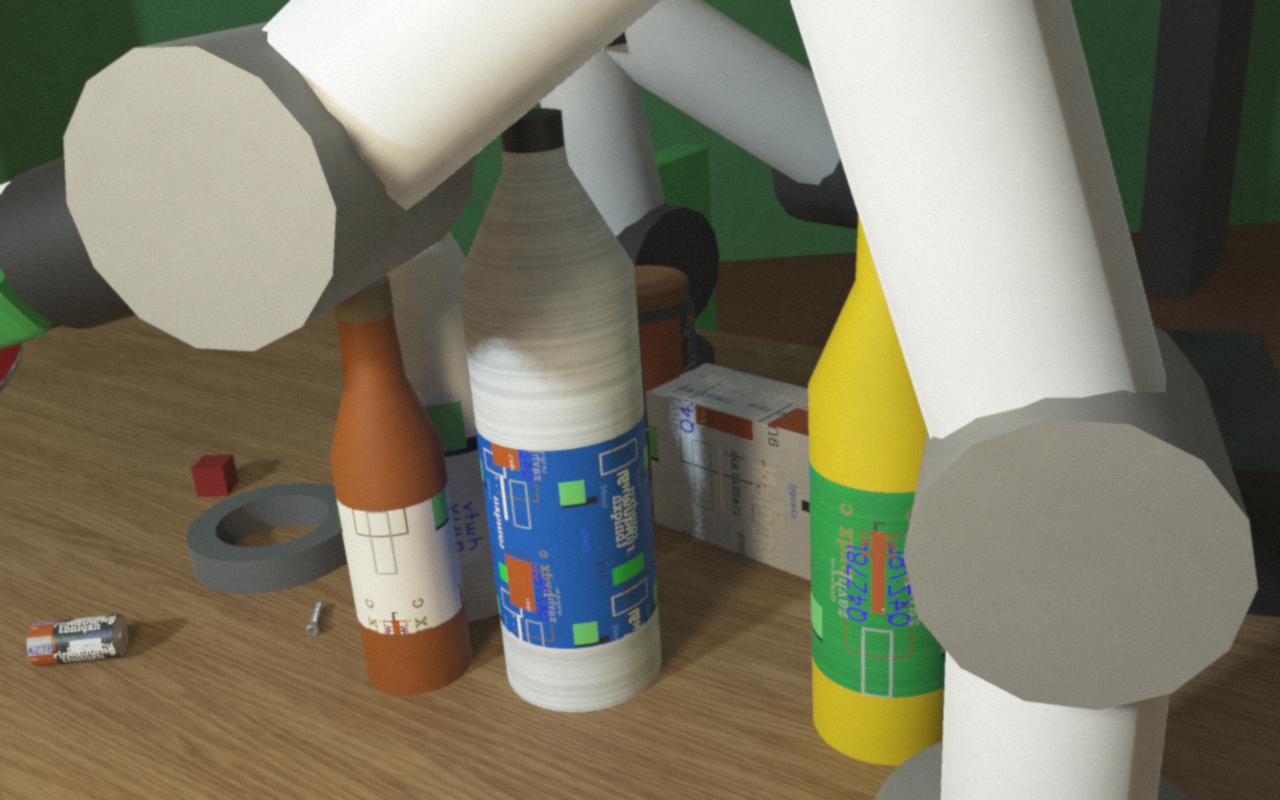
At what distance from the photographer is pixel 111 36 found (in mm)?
3347

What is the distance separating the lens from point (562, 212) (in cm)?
57.6

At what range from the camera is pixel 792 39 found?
3398mm

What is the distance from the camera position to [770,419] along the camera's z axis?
0.756 metres

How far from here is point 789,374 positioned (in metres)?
1.094

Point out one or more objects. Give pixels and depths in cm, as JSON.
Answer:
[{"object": "bolt", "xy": [314, 622], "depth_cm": 74.5}]

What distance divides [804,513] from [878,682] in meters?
0.178

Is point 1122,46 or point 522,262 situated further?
point 1122,46

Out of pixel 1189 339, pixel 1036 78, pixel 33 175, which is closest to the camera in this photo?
pixel 1036 78

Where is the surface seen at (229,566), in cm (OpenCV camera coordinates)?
(-26.6, 10.8, 79.1)

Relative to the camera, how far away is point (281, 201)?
1.343 ft

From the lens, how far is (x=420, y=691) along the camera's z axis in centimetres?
68.2

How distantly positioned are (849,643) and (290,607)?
377 millimetres

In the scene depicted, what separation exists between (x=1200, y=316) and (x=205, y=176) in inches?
115.02

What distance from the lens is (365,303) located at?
0.612 metres

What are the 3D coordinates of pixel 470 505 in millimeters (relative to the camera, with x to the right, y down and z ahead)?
(-100, 62, 722)

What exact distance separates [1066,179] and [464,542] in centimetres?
45.1

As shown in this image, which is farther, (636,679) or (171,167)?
(636,679)
